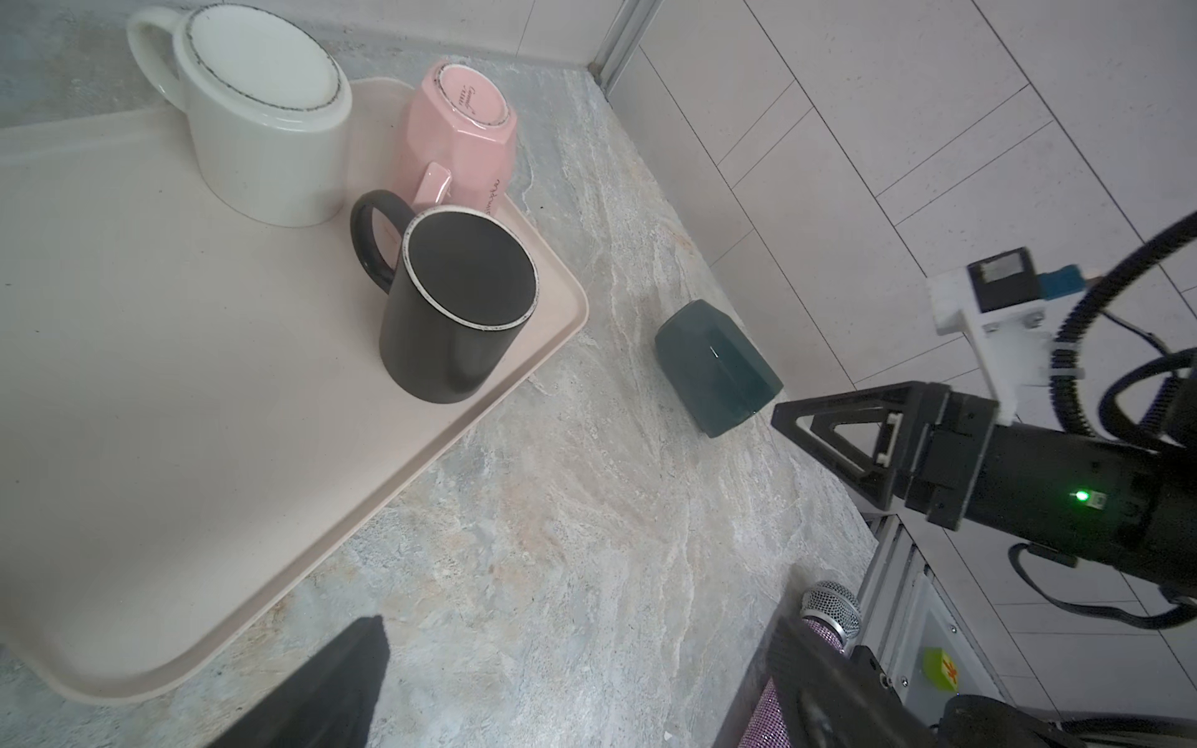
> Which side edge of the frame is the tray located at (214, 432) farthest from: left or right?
right
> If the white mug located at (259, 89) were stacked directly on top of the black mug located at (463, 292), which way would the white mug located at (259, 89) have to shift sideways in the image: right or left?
right
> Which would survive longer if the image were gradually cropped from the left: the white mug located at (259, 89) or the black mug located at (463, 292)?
the black mug
